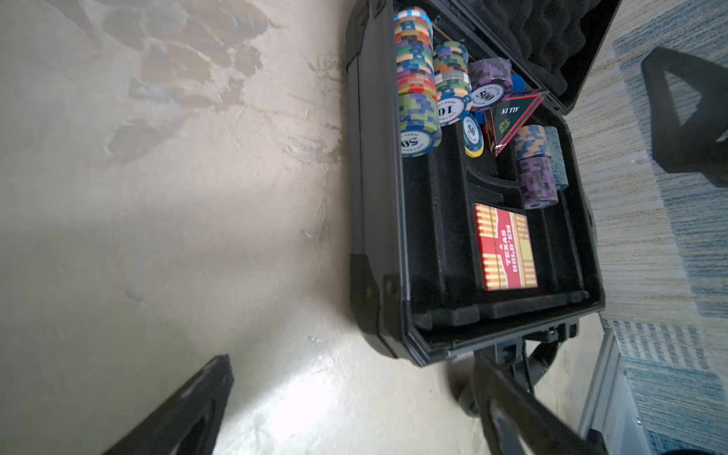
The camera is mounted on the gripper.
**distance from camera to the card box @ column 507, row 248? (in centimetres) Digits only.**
22.3

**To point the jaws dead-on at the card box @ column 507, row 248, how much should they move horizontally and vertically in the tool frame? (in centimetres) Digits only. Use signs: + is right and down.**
(13.6, 3.3)

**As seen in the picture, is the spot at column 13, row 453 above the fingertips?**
no

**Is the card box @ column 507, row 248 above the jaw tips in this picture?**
yes

